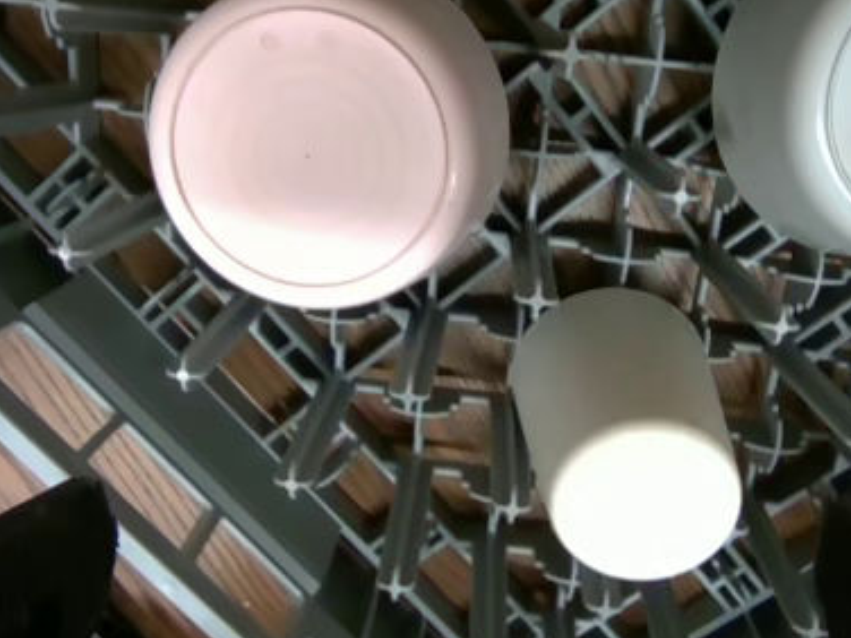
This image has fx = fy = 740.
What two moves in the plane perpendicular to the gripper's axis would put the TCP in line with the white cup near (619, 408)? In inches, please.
Right: 1.7 in, then down: 2.4 in
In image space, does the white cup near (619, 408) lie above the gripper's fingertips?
Yes
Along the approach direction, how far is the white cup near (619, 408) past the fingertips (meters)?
0.102 m
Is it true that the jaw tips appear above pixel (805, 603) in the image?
Yes
